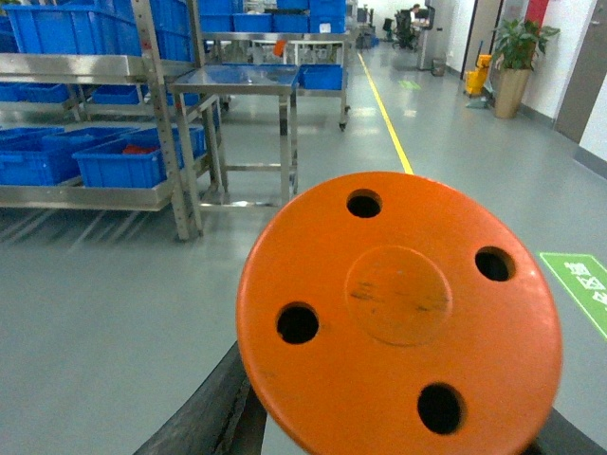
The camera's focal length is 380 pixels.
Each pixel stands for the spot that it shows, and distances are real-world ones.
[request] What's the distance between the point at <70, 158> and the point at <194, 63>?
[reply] 84.0 centimeters
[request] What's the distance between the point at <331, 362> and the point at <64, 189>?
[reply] 200.5 centimeters
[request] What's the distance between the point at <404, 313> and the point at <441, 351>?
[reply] 1.0 centimeters
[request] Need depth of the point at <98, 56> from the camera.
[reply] 141.3 centimeters
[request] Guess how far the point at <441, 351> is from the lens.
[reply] 7.6 centimeters
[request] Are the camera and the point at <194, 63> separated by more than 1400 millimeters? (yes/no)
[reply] Yes
